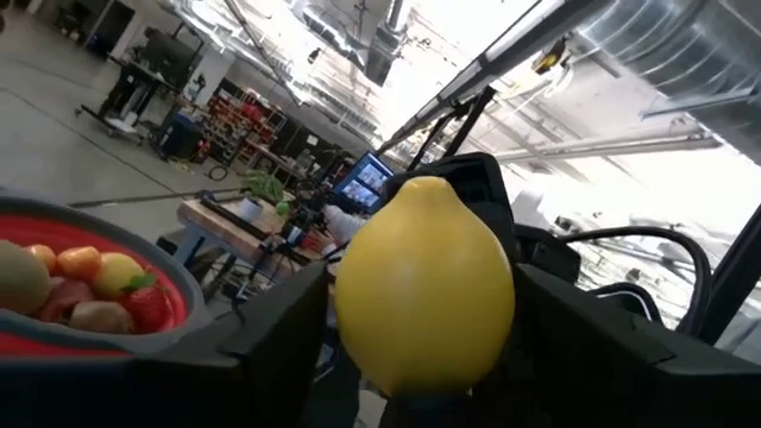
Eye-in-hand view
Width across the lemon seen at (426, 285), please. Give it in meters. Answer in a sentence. The lemon seen at (426, 285) has a width of 0.045 m.
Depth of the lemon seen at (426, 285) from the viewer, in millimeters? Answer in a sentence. The range from the camera to the lemon seen at (426, 285) is 82 mm.
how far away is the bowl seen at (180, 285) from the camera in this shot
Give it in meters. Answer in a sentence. In this image, the depth of the bowl seen at (180, 285) is roughly 0.392 m.
